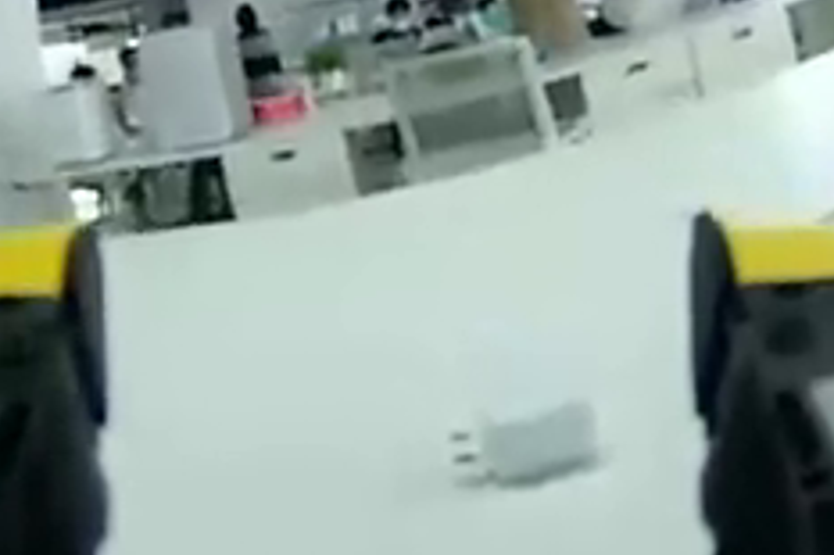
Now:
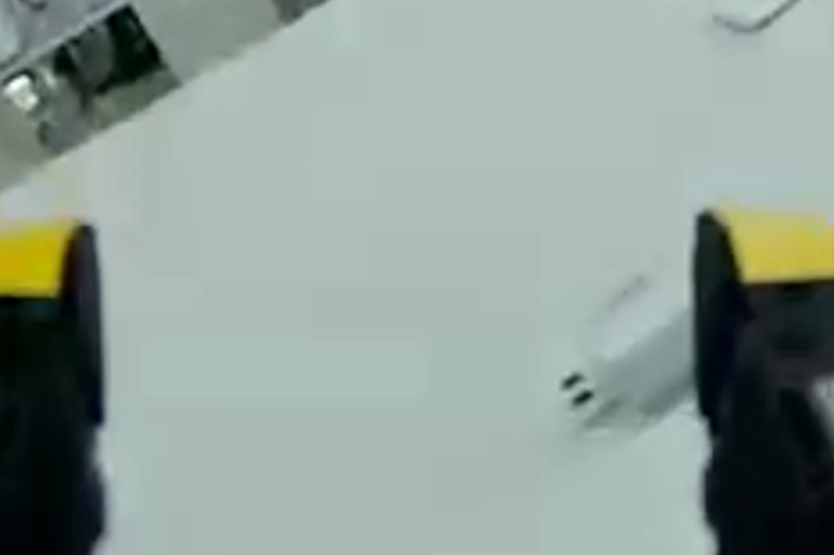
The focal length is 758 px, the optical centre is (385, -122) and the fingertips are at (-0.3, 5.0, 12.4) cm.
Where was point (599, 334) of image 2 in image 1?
[497, 406]
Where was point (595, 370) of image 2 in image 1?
[484, 433]
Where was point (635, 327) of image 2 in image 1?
[528, 405]
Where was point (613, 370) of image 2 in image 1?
[499, 437]
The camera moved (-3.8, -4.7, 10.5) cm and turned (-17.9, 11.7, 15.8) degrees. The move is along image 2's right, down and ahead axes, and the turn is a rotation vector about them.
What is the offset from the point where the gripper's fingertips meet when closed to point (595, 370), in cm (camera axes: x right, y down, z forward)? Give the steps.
Match in image 1: (484, 433)
Lens distortion: significant, but it mostly cancels in the depth
Corrected for the turn = (484, 433) rotated by (17.9, -11.7, -15.8) degrees = (420, 105)
Parallax in y = 105 - 370 = -265 px
Pixels from centre = 105 - (-122) = 227 px
Depth = (focal length * move down - pixels from centre * move ahead) / parallax = (758 * (-4.7) - 227 * 10.5) / (-265) = (-3562.6 - 2383.5) / (-265) = -5946.1 / (-265) = 22.4 cm
Right of the camera ≈ 7.6 cm
Down from the camera ≈ 17.8 cm
Offset = (right, down, depth) - fingertips = (7.6, 17.8, 22.4) - (-0.3, 5.0, 12.4) = (7.9, 12.8, 10.0) cm
Between the fingers? no
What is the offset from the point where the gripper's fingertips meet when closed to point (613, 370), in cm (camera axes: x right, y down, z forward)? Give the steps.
Match in image 1: (499, 437)
Lens distortion: significant, but it mostly cancels in the depth
Corrected for the turn = (499, 437) rotated by (17.9, -11.7, -15.8) degrees = (433, 103)
Parallax in y = 103 - 370 = -267 px
Pixels from centre = 103 - (-122) = 225 px
Depth = (focal length * move down - pixels from centre * move ahead) / parallax = (758 * (-4.7) - 225 * 10.5) / (-267) = (-3562.6 - 2362.5) / (-267) = -5925.1 / (-267) = 22.2 cm
Right of the camera ≈ 8.3 cm
Down from the camera ≈ 17.8 cm
Offset = (right, down, depth) - fingertips = (8.3, 17.8, 22.2) - (-0.3, 5.0, 12.4) = (8.6, 12.8, 9.8) cm
Between the fingers? no
